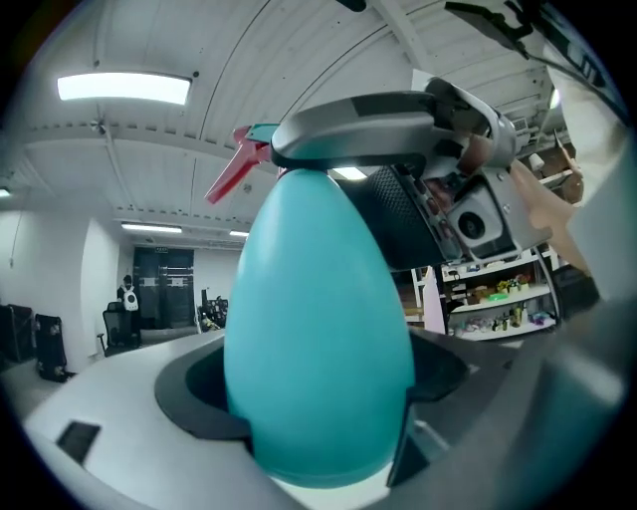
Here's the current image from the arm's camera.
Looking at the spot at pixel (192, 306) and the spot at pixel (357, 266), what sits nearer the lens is the spot at pixel (357, 266).
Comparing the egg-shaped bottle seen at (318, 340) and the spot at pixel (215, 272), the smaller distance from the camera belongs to the egg-shaped bottle seen at (318, 340).
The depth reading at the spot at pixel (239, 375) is 5.1 cm.
